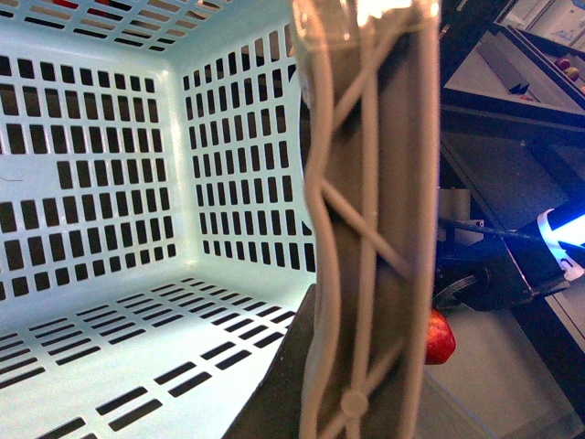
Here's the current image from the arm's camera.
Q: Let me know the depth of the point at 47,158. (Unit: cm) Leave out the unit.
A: 27.3
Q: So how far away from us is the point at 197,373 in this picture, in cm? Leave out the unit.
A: 21.1
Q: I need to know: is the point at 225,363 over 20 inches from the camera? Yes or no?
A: No
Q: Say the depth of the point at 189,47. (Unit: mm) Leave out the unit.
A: 307
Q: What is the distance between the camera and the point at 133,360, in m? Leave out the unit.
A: 0.224
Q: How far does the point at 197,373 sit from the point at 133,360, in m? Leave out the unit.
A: 0.045
